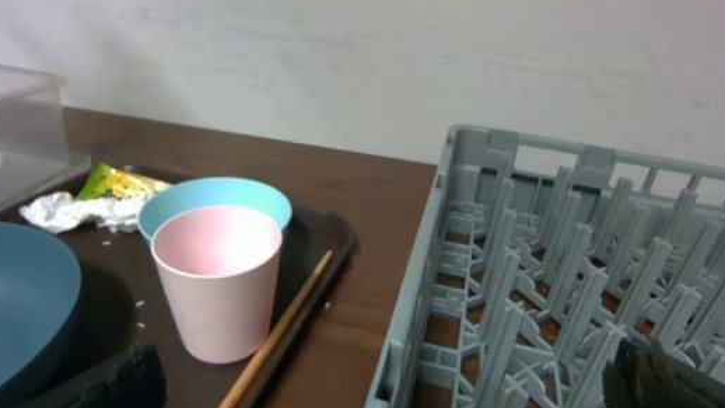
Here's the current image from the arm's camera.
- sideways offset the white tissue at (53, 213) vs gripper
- 0.288m left
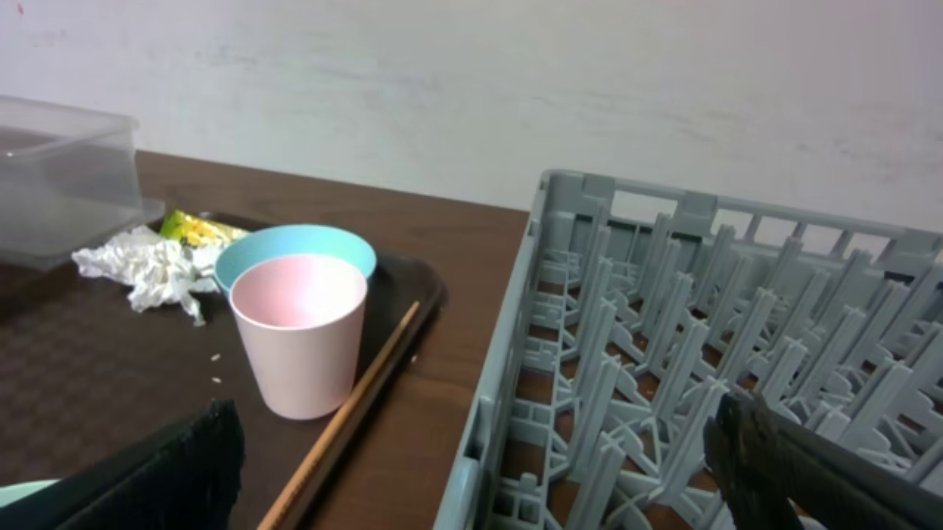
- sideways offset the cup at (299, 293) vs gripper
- 0.108m left
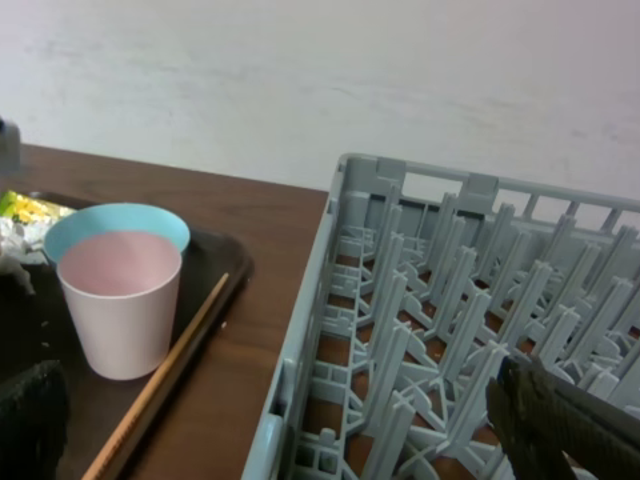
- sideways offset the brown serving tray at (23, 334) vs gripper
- 0.187m left
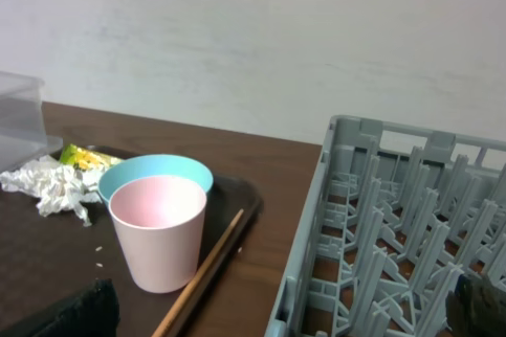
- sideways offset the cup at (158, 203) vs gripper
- 0.108m left
